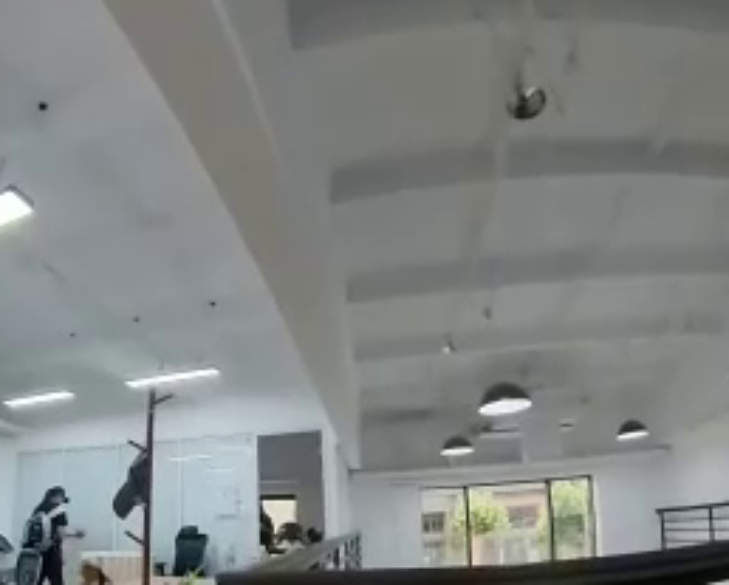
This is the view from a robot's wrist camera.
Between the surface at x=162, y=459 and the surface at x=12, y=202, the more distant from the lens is the surface at x=162, y=459.
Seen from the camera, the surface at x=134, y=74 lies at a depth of 2.3 m.
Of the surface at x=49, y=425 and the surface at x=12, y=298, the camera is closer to the surface at x=12, y=298.
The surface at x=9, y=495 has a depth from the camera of 4.3 m.
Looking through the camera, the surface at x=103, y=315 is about 4.3 m away.
